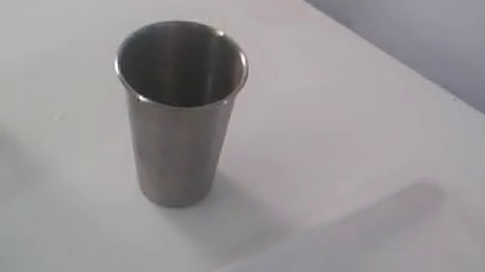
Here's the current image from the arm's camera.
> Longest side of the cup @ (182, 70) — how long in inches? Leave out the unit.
5.2
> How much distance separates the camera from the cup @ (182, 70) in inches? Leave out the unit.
18.9
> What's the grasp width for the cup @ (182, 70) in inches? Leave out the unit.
2.8
